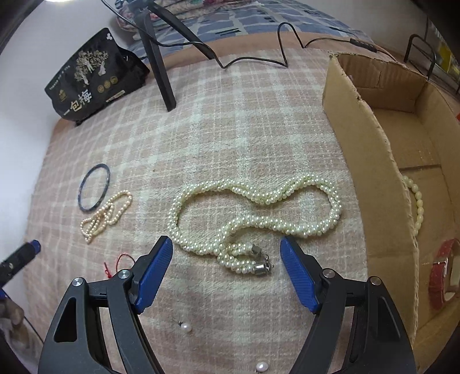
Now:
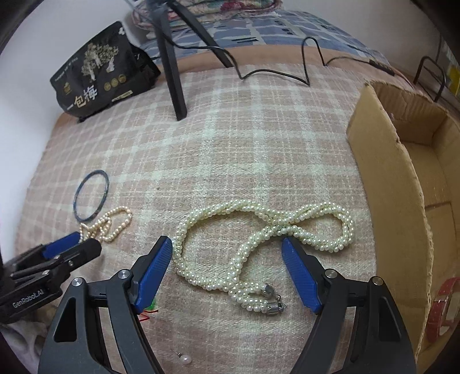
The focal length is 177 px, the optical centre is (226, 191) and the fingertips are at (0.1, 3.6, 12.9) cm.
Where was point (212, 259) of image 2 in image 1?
[203, 225]
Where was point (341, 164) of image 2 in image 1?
[318, 132]
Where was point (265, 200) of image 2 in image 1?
[247, 168]
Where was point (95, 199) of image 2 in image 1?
[98, 189]
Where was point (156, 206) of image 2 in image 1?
[153, 185]
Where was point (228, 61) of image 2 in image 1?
[210, 54]
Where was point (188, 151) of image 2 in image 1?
[178, 136]
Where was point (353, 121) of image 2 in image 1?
[325, 93]
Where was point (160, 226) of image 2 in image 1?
[157, 202]
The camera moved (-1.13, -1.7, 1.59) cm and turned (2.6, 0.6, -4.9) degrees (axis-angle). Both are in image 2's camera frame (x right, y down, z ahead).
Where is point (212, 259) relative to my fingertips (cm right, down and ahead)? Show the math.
Same point in image 1: (203, 225)
Lens distortion: too large to triangulate
Depth ≈ 11.6 cm
Right of the camera ≈ -1.0 cm
Down from the camera ≈ 4.8 cm
From the fingertips = (right, down, depth) − fingertips = (-1.0, 4.8, 11.6) − (0.1, 3.6, 12.9) = (-1.1, 1.2, -1.3) cm
Is that point where the fingertips would close? yes
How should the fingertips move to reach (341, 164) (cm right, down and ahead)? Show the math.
Same point in image 1: (318, 132)
Lens distortion: too large to triangulate
Depth ≈ 12.8 cm
Right of the camera ≈ 9.9 cm
Down from the camera ≈ -2.3 cm
From the fingertips = (right, down, depth) − fingertips = (9.9, -2.3, 12.8) − (0.1, 3.6, 12.9) = (9.8, -5.9, -0.1) cm
Is that point where the fingertips would close? no
